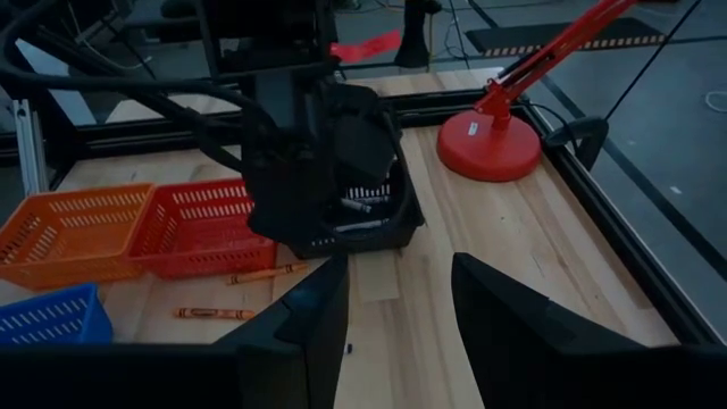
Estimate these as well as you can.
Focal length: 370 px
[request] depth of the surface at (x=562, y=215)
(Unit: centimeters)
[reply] 46.1 cm
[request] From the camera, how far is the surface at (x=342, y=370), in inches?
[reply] 13.3 in
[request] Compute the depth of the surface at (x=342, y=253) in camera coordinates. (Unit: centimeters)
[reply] 42.9 cm
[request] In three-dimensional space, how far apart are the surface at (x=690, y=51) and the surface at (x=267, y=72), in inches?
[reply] 143.4 in
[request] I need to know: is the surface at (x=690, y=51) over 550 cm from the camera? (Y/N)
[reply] N
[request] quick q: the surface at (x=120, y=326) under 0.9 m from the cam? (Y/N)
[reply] Y
